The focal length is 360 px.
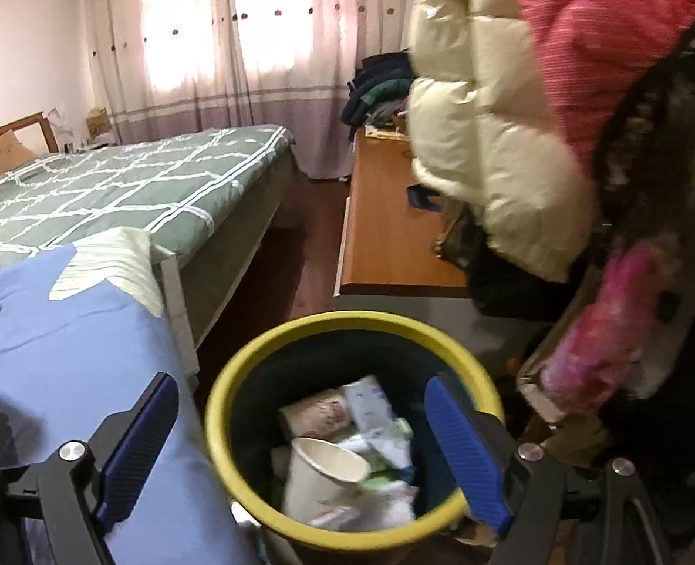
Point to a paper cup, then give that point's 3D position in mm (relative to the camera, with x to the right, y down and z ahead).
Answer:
[321, 474], at (-18, 159, 269)

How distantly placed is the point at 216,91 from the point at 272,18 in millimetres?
787

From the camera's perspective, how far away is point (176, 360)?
26.8 cm

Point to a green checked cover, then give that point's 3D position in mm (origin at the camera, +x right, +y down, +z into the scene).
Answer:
(99, 192), at (-992, -371, 1178)

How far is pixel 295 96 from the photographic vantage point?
2.587m

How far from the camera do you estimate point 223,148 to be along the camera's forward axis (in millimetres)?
1579

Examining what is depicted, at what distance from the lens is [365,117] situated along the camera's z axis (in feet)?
6.905

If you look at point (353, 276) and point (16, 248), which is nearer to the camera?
point (353, 276)

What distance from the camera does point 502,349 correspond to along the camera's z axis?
684mm

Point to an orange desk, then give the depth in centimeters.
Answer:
(392, 229), 82.8 centimeters

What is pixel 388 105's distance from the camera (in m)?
1.954

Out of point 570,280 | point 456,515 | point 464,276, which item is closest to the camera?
point 456,515

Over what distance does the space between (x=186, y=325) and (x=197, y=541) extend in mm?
443

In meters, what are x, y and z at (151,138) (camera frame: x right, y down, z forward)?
(-1.751, -1.329, 2.749)

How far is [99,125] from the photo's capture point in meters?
2.622

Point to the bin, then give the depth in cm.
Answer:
[245, 364], 30.5 cm

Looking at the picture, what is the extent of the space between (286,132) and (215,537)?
2.141m

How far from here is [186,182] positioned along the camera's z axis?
1.154 metres

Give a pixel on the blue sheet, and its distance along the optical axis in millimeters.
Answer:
(70, 339), 242 millimeters

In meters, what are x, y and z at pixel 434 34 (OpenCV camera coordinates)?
(0.091, -0.235, 0.280)

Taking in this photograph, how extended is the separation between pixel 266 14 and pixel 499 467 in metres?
3.117

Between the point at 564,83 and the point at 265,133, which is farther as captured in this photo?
the point at 265,133
